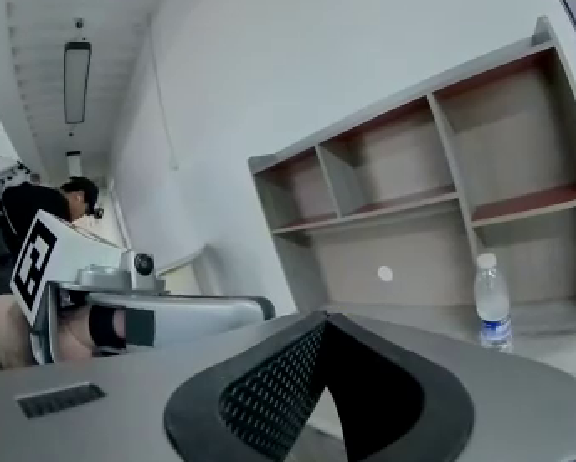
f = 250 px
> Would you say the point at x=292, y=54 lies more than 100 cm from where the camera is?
No
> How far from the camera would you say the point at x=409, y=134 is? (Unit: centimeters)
Close to 53.5 cm.
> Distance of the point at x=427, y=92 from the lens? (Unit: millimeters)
About 377 mm from the camera.
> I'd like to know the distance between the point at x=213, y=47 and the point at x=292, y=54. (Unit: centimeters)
Somewhere around 52.7 cm.
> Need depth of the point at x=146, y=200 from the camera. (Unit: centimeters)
About 228.1 cm.
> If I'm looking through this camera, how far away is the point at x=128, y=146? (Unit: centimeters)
239.3 cm, roughly.
